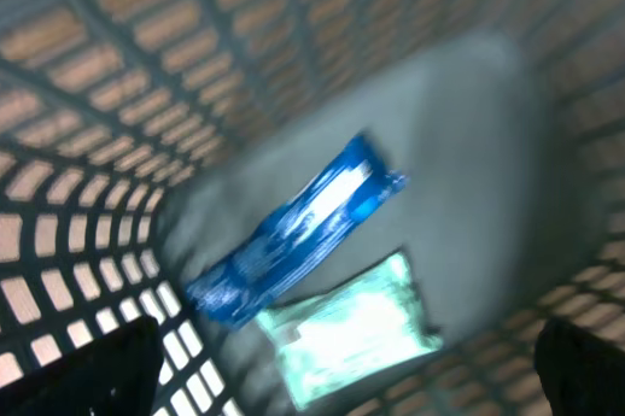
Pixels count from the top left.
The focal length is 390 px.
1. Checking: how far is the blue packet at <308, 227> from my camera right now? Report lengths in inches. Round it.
12 in
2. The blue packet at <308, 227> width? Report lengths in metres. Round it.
0.06 m
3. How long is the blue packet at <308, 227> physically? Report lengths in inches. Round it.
7 in
